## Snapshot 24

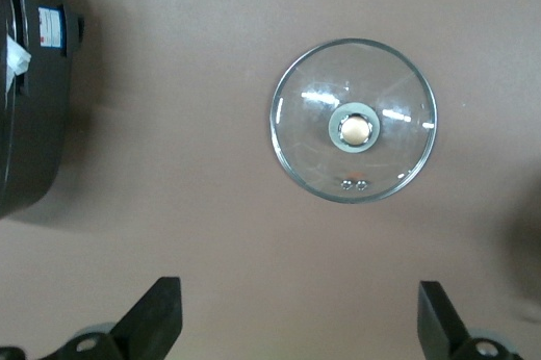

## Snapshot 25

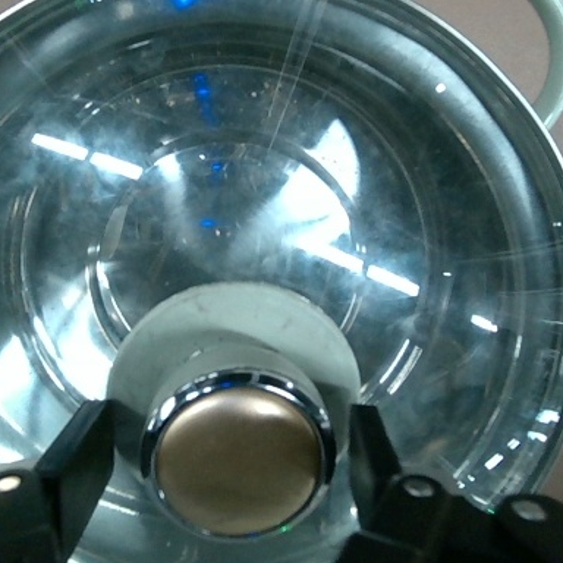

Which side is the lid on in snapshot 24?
right
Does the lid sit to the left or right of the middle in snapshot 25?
left
